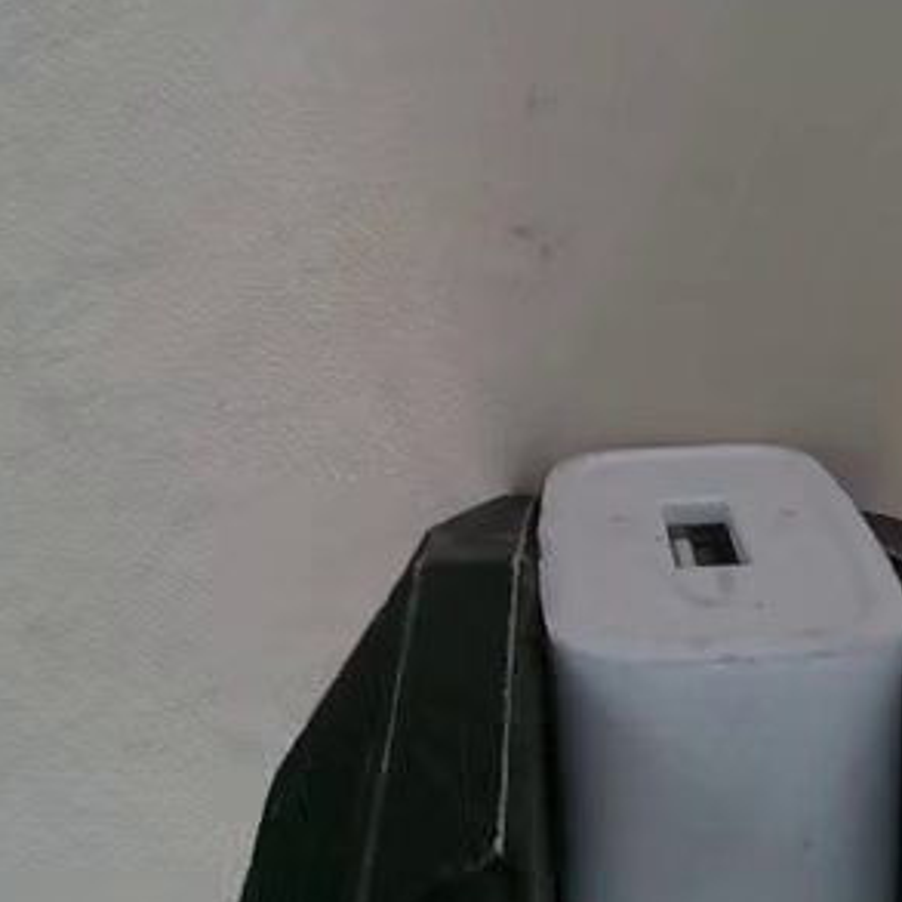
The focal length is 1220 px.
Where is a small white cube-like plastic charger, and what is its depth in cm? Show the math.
Pixel: (721, 709)
Endpoints: (561, 785), (897, 785)
Apparent size = 897 - 561 = 336 px
Actual size: about 2.1 cm
Depth = focal length * actual size / apparent size = 1220 * 2.1 / 336 = 7.6 cm
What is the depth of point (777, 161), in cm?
8.7
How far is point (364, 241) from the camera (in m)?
0.090
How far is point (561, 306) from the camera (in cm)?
9.2
